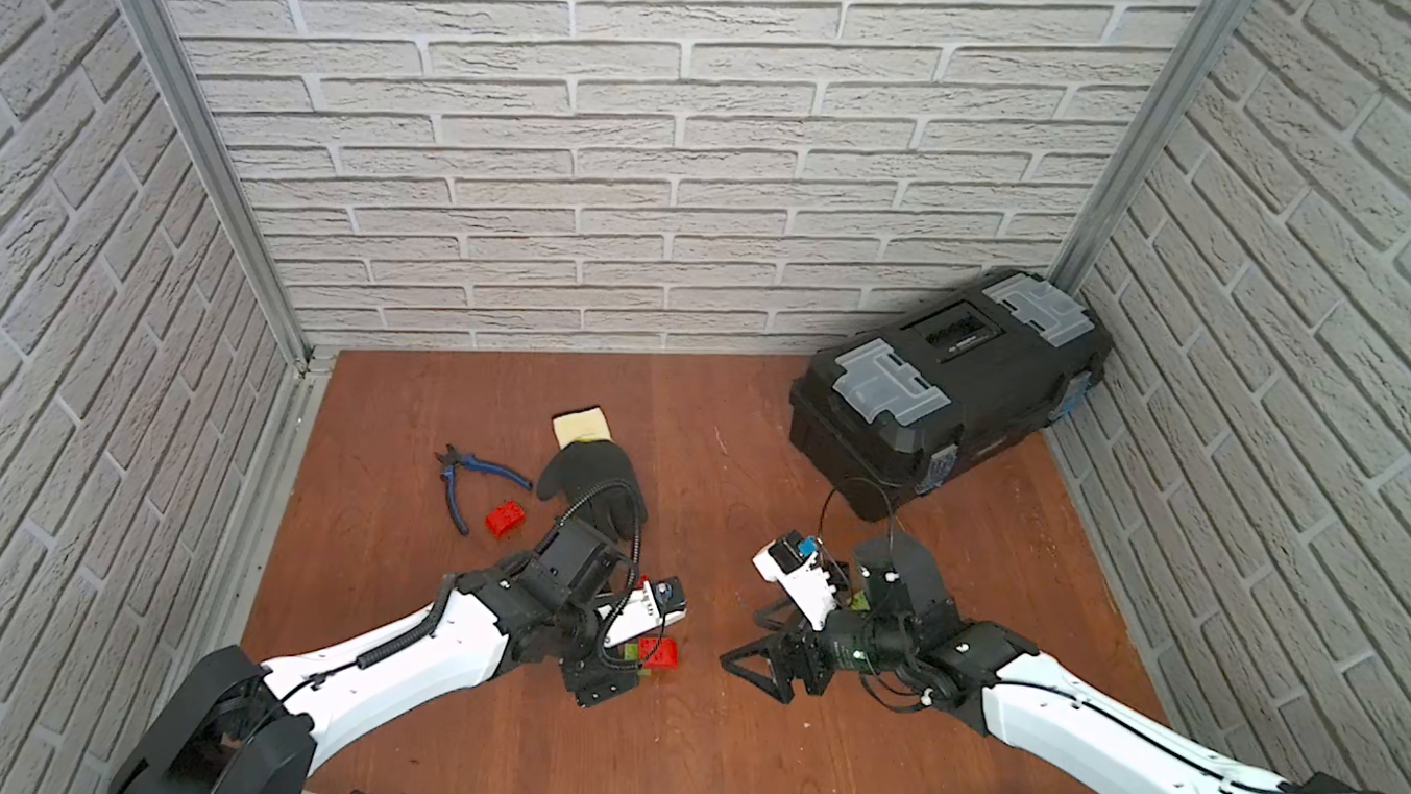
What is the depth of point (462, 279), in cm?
115.9
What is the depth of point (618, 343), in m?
1.26
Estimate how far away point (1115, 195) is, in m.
1.00
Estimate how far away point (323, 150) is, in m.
1.00
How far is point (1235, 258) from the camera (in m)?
0.83
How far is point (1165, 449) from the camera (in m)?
0.94
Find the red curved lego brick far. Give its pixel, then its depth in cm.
(508, 516), 101.4 cm
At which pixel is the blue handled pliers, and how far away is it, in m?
(452, 461), 1.075 m
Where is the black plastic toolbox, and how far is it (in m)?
(892, 411), 0.925 m
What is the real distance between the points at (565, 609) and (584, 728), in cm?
23.1
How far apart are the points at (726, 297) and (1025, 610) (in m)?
0.60
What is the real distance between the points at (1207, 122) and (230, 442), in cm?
130.8
